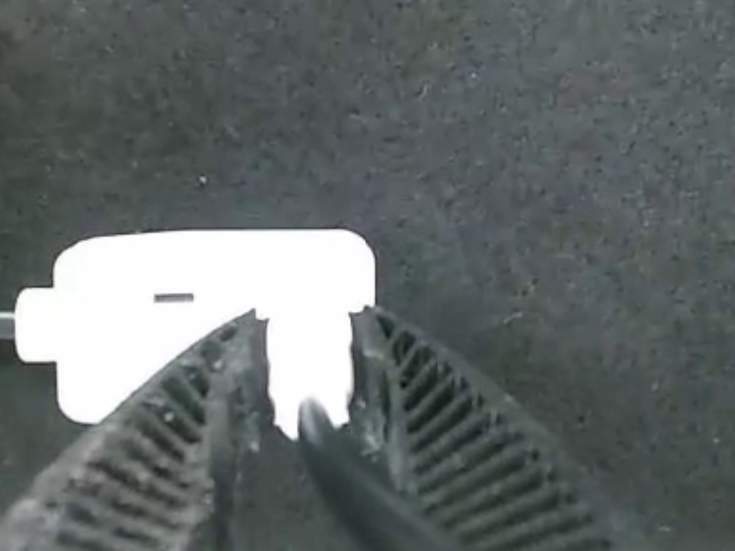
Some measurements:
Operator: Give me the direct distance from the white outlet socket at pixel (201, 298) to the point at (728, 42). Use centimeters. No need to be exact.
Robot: 11 centimeters.
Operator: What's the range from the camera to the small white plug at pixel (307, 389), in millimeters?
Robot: 126 millimeters.
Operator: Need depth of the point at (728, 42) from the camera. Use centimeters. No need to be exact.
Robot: 16 centimeters.
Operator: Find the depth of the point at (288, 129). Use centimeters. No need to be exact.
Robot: 15 centimeters.
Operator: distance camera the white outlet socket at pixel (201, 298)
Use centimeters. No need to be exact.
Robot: 13 centimeters.
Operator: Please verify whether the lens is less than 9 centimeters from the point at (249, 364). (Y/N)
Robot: N.
